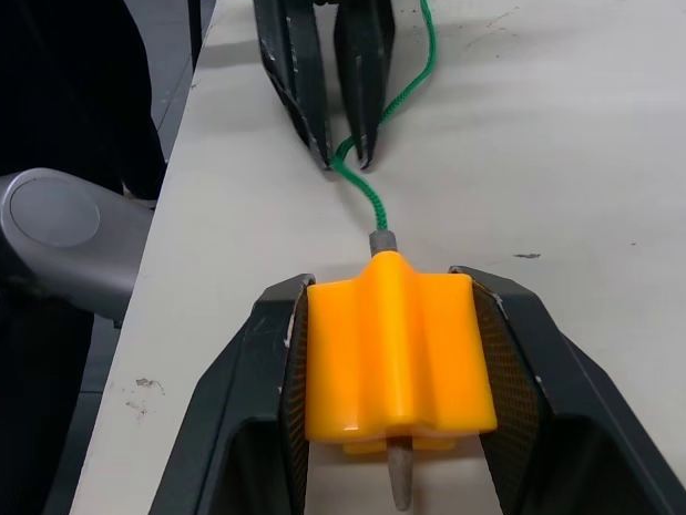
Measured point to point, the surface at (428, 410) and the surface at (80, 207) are 31.0 centimeters apart.
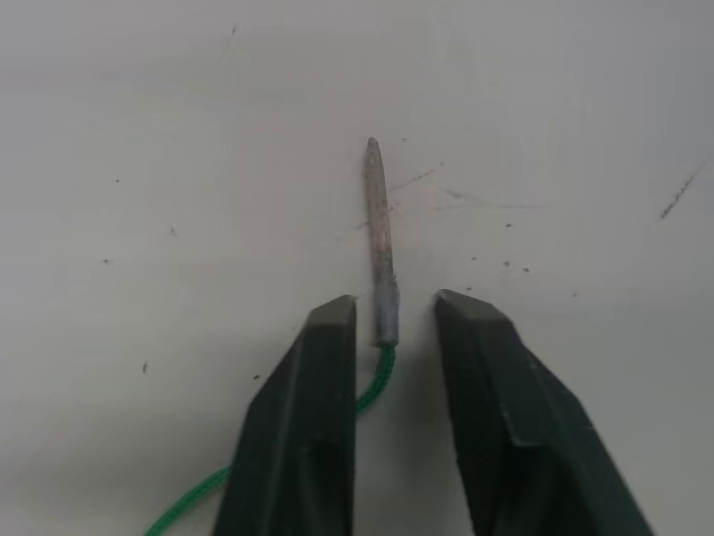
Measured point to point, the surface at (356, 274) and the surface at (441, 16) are 8.5 centimeters apart.
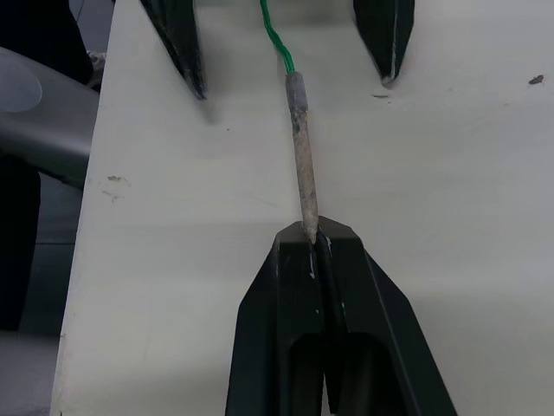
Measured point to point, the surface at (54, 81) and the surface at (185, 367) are 32.0 centimeters apart.
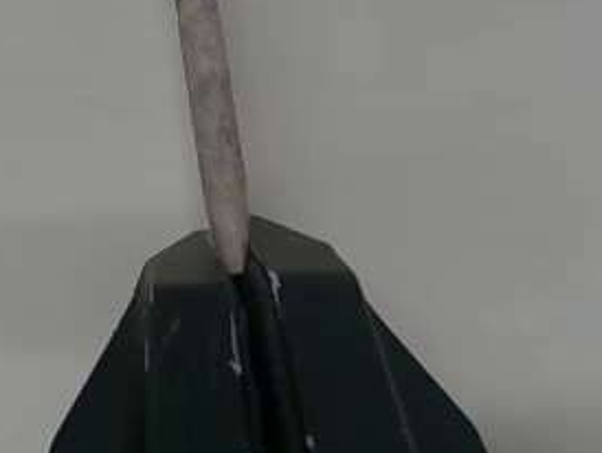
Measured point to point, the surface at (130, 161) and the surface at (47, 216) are 1.2 centimeters apart.
